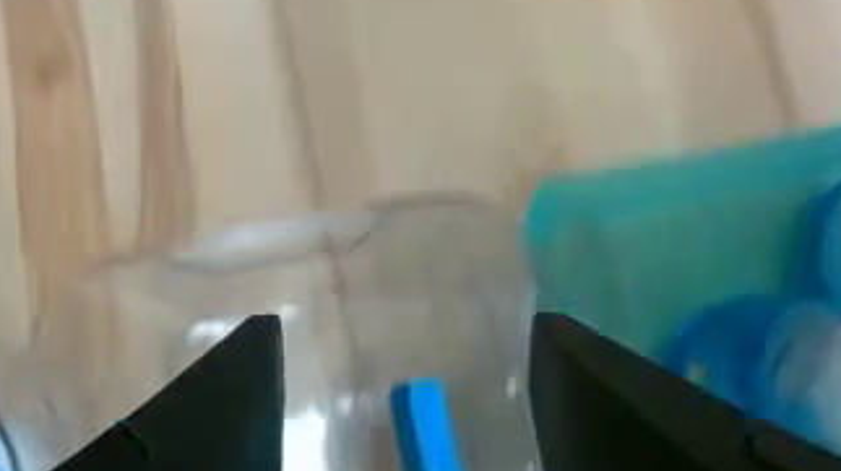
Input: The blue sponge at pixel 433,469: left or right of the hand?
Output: right
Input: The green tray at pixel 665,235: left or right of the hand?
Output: right
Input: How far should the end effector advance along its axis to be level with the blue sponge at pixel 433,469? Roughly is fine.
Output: 12 cm
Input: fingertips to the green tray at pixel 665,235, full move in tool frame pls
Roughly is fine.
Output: 13 cm to the right / 8 cm down / 25 cm forward
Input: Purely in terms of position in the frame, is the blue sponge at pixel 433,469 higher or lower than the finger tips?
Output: lower
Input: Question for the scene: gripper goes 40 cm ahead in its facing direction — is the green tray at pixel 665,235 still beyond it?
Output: no
